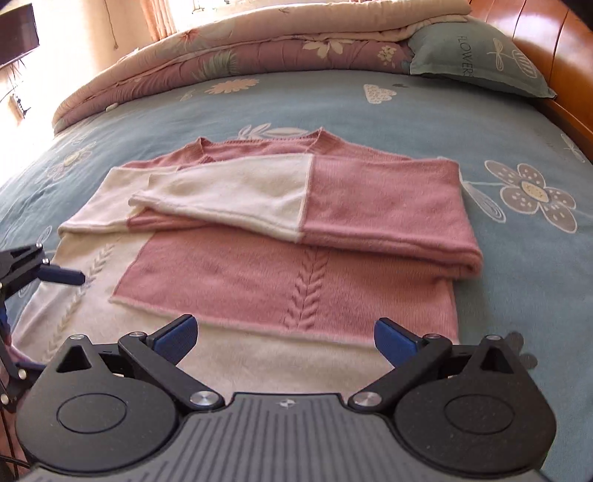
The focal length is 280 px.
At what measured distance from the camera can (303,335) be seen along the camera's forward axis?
17.5 centimetres

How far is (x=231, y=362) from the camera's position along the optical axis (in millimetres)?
171

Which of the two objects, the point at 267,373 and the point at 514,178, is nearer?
the point at 267,373

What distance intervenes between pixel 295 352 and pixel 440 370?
0.349ft

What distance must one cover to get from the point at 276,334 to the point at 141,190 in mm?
251

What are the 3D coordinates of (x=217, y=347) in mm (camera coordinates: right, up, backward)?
(-48, -63, -179)

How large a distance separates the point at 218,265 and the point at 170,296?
0.048m

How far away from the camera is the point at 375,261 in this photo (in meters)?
0.201

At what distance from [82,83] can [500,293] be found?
2577 millimetres

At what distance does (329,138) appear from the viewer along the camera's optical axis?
12.65 inches

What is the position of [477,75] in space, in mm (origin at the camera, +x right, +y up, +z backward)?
(472, 445, -451)

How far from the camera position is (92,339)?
7.41 inches

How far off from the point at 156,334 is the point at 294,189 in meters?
0.194

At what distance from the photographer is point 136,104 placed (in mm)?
765

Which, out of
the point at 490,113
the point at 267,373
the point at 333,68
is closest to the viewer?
the point at 267,373

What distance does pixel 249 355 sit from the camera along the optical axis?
0.567 feet

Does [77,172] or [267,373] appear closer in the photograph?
[267,373]

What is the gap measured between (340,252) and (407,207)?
81 millimetres

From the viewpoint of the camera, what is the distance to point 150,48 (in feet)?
2.292

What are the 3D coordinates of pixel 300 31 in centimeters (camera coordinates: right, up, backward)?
(4.0, 65.9, -61.8)

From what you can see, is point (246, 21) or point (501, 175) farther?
point (246, 21)

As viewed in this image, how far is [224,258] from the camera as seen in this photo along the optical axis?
22.9 cm

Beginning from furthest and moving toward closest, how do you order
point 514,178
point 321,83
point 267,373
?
1. point 321,83
2. point 514,178
3. point 267,373
